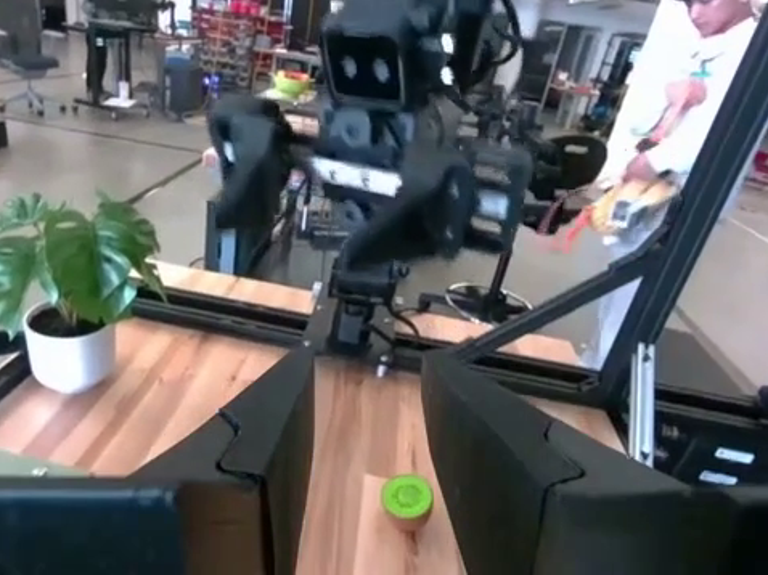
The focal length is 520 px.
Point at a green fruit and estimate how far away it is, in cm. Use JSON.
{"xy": [407, 498], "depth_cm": 48.5}
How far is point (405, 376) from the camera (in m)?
0.711
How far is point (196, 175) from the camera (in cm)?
425.6
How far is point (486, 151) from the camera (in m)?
0.253
